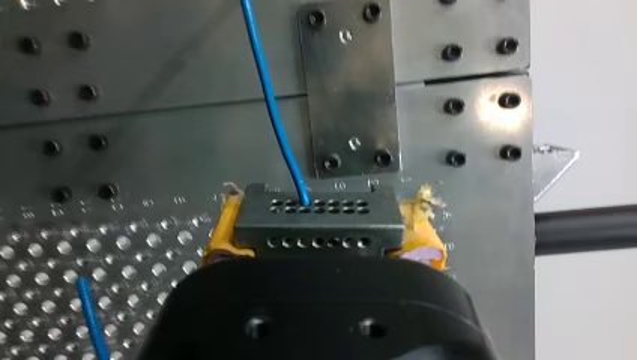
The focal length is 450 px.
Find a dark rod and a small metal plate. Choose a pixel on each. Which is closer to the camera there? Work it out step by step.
Dark rod: pixel (586, 228), depth ≈ 29.9 cm
Small metal plate: pixel (349, 86), depth ≈ 25.7 cm
Depths: 25.7 < 29.9
Closer: small metal plate
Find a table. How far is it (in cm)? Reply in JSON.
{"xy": [150, 150], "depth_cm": 27.6}
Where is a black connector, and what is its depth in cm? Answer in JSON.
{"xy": [313, 221], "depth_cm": 11.5}
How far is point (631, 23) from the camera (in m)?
0.27
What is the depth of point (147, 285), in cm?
29.5
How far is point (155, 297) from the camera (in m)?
0.29
